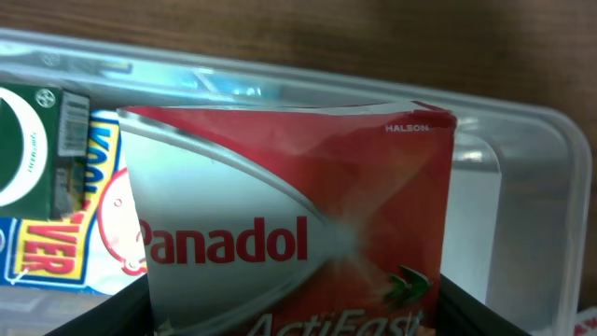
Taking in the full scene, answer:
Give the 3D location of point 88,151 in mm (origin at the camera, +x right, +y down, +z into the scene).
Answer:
(-112, -8, 162)

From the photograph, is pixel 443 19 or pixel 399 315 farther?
pixel 443 19

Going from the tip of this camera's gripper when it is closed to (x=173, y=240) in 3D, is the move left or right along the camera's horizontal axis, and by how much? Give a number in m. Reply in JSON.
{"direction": "left", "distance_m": 0.024}

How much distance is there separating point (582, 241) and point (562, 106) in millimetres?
95

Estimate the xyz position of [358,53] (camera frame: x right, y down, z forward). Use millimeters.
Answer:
(42, -76, 202)

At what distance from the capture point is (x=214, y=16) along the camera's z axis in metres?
0.198

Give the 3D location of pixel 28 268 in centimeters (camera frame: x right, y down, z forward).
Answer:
(-14.8, 5.6, 16.6)

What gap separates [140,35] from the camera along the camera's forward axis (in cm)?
19.6

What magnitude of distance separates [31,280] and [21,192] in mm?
62

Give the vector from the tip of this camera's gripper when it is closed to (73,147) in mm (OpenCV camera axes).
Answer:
(-111, -45, 55)

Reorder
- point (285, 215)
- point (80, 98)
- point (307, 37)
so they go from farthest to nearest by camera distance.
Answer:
point (307, 37), point (80, 98), point (285, 215)

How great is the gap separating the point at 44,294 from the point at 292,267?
0.613ft

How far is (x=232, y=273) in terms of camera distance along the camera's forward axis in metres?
0.060

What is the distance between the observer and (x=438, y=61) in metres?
0.205

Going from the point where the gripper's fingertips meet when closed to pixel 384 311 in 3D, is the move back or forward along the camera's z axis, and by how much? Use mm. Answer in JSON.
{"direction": "back", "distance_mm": 31}

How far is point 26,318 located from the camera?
0.587 feet

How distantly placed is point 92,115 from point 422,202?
173 millimetres

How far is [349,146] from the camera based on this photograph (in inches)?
2.42

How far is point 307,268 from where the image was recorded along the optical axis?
0.202 feet

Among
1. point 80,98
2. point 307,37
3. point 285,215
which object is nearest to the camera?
point 285,215

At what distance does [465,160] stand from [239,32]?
0.574 ft

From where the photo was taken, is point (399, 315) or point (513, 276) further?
point (513, 276)

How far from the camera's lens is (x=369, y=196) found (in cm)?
6.2

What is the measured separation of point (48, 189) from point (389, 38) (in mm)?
212

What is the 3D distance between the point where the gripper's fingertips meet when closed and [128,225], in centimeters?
11.8

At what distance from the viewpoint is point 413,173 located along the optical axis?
0.207 feet

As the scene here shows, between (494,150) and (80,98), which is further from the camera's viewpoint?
(494,150)
